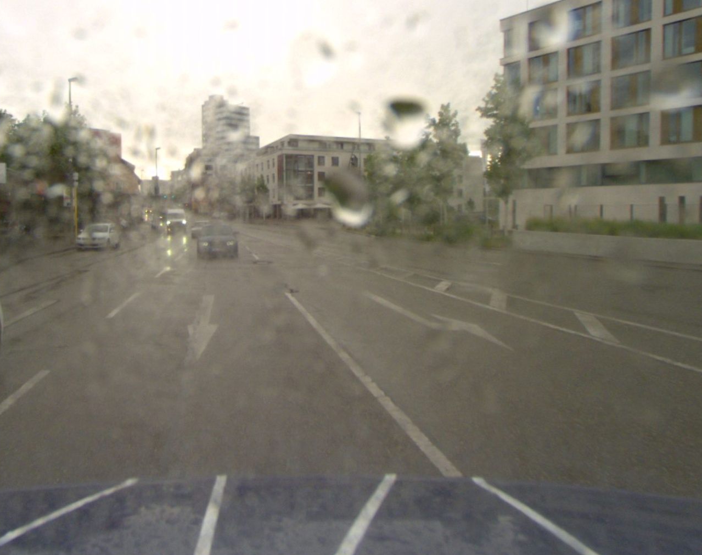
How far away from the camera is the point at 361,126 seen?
41798 millimetres

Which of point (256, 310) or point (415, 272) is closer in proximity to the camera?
point (256, 310)

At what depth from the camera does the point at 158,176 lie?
5738 centimetres

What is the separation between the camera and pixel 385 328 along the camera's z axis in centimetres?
802

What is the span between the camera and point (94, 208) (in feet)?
180

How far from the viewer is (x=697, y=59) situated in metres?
43.1

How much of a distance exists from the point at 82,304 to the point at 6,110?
116 feet

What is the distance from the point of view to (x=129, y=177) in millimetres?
70244

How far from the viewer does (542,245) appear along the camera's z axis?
69.2 ft

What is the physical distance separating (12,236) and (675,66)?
49692 millimetres

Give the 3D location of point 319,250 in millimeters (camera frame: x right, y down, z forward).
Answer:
(-1718, -1248, 23715)

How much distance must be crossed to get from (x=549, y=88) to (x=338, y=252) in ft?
118

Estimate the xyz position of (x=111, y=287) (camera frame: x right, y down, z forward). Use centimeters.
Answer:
(-631, 32, 1216)

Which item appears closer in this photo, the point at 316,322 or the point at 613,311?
the point at 316,322

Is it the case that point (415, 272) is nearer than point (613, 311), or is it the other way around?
point (613, 311)

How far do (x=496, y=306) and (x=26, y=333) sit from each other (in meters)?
8.19

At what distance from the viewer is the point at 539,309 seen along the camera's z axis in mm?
9913

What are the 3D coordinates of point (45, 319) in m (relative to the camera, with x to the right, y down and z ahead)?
(-5.50, 0.82, 8.08)

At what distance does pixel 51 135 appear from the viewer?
36458 millimetres

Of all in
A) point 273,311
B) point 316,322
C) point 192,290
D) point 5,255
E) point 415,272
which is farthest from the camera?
point 5,255

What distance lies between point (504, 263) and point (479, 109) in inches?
340

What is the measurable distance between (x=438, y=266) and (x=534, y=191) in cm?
3821

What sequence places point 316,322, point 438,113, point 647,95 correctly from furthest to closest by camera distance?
point 647,95, point 438,113, point 316,322
